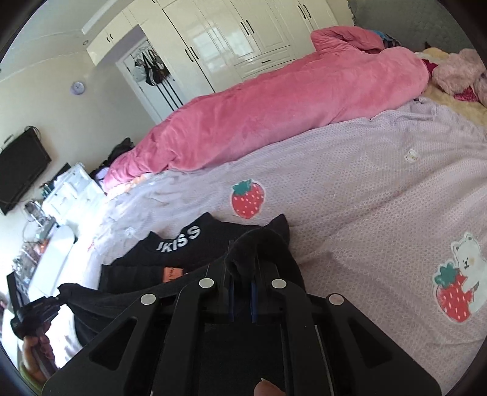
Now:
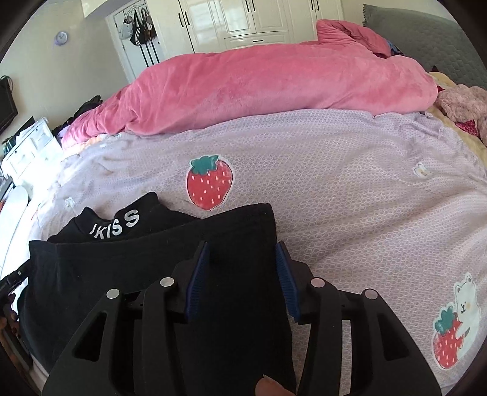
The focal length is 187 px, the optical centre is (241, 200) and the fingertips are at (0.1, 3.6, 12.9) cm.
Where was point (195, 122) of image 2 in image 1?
[229, 156]
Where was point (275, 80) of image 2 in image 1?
[282, 112]
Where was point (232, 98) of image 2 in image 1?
[253, 133]
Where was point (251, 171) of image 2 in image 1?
[276, 186]
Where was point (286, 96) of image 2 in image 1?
[294, 123]
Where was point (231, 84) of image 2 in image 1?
[250, 122]
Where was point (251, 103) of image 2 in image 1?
[269, 134]
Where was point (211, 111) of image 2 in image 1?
[240, 145]
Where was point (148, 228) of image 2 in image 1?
[208, 237]
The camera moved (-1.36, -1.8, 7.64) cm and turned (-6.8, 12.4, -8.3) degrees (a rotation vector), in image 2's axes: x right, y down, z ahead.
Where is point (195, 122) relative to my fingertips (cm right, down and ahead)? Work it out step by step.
Match in image 1: (229, 156)
Lens distortion: small
Without the rotation = (229, 156) rotated by (6.8, -12.4, 8.3) degrees = (195, 125)
Disparity in y = 125 - 122 = 3 px, too small to triangulate
Depth ≈ 28.1 cm
Right of the camera ≈ -7.6 cm
Down from the camera ≈ -12.7 cm
Offset = (right, down, depth) - fingertips = (-7.6, -12.7, 28.1) - (0.1, 3.6, 12.9) = (-7.7, -16.3, 15.2) cm
Would the fingertips close on that exact spot? no
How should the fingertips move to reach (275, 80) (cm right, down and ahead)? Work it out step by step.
Match in image 1: (282, 112)
Lens distortion: too large to triangulate
Depth ≈ 22.4 cm
Right of the camera ≈ 4.7 cm
Down from the camera ≈ -17.1 cm
Offset = (right, down, depth) - fingertips = (4.7, -17.1, 22.4) - (0.1, 3.6, 12.9) = (4.6, -20.7, 9.5) cm
Would the fingertips close on that exact spot? no
